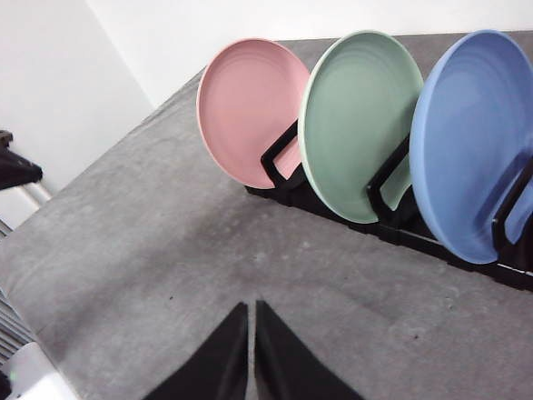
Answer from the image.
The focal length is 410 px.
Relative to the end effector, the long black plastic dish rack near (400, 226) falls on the right.
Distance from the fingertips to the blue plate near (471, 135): 13.9 inches.
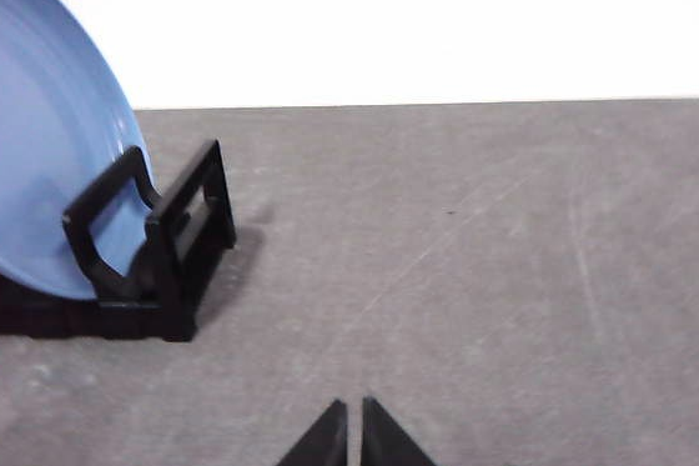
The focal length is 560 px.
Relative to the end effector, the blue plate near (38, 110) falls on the left.
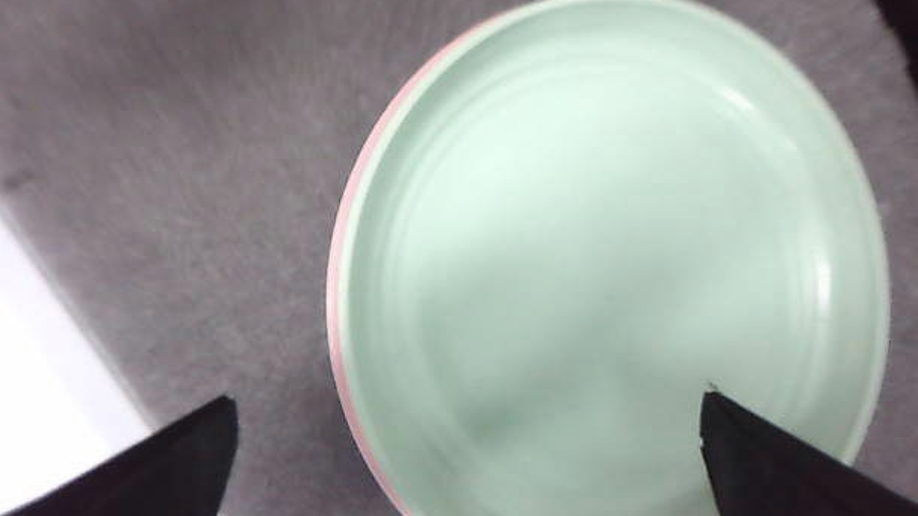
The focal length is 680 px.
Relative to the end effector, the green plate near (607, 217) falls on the right.
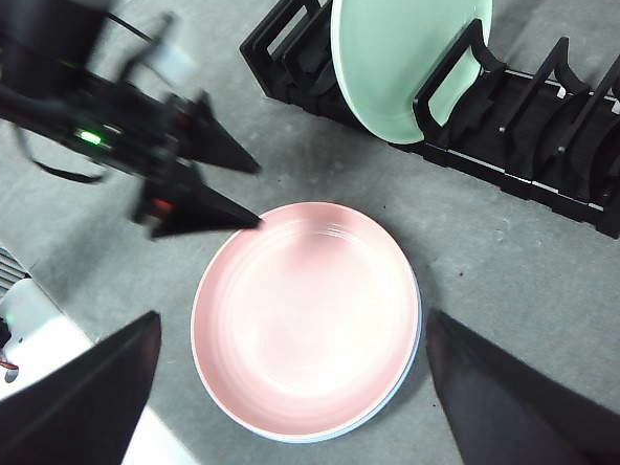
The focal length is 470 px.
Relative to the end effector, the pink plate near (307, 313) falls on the right.
